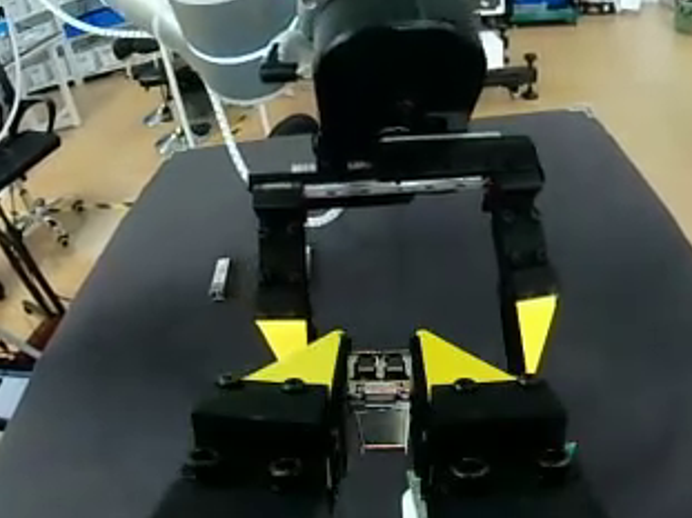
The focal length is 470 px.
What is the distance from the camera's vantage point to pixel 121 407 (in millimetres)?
379

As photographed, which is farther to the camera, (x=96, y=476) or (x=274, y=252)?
(x=96, y=476)

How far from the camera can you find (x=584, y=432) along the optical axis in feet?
0.956

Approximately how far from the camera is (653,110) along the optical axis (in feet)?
6.504

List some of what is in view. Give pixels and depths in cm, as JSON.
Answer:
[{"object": "module", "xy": [377, 394], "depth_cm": 11.3}]

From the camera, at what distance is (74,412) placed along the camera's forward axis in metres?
0.378

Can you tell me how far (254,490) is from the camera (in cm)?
7.2

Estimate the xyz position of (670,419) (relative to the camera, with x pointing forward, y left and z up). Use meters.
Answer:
(0.274, -0.230, -0.133)

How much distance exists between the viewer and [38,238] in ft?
6.924

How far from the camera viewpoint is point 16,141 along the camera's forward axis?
70.52 inches

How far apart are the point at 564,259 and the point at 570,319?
7.6 cm

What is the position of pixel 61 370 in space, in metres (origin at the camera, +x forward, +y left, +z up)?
(0.420, 0.297, -0.130)

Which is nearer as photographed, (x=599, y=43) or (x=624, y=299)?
(x=624, y=299)

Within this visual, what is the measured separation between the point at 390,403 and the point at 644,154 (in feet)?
6.981

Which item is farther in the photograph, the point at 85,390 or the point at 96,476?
the point at 85,390

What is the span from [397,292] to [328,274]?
0.243ft

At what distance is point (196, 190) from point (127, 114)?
3.112 meters

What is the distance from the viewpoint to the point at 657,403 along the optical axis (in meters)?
0.287
